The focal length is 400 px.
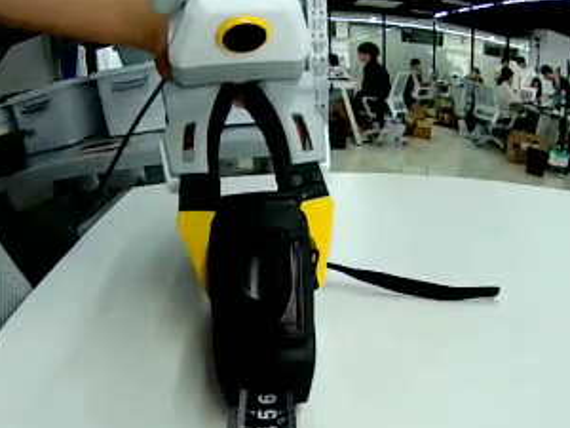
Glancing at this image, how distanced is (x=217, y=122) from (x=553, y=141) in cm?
506.7

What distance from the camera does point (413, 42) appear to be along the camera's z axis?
556.9 centimetres

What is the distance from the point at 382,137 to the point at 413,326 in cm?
433.3

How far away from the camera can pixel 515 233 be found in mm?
373

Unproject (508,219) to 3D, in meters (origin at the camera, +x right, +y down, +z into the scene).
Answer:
(0.251, -0.007, 0.408)

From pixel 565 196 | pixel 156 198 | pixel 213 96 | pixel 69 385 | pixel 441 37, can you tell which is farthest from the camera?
pixel 441 37

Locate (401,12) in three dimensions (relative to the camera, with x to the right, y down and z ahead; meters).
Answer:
(1.746, -3.200, 5.478)

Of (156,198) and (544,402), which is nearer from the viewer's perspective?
(544,402)

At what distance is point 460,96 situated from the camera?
5.14 meters

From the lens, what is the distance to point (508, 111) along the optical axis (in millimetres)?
4307

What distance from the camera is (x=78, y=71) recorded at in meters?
2.45

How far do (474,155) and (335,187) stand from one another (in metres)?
4.27

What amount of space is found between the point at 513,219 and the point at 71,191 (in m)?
1.66

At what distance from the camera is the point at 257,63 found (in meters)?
0.21

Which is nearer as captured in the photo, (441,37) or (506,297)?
(506,297)

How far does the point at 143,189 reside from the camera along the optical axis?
536 millimetres

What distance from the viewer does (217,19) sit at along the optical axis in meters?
0.18

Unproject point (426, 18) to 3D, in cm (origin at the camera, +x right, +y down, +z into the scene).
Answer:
(212.6, -315.4, 545.7)

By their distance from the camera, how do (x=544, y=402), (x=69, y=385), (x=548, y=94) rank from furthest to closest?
(x=548, y=94)
(x=69, y=385)
(x=544, y=402)

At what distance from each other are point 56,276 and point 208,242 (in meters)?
0.20

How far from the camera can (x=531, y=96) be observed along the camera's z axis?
14.054 feet

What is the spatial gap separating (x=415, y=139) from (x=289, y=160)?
480.7cm

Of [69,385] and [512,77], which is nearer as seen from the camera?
[69,385]
